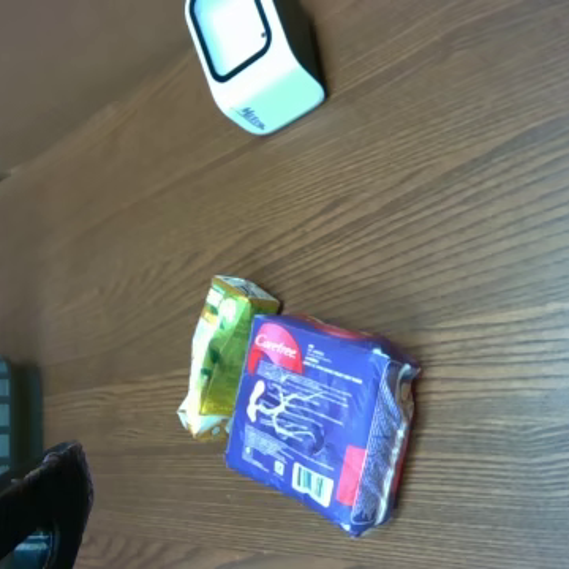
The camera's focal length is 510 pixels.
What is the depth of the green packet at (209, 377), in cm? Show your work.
Real size: about 13.9 cm
Endpoints: (188, 430), (250, 282)
Size in pixels = sqrt((250 - 188)^2 + (430 - 282)^2) = 160 px
Distance from the camera = focal length * real size / size in pixels = 510 * 13.9 / 160 = 44.3 cm
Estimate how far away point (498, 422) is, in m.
0.330
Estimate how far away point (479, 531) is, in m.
0.326
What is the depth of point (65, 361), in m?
0.655
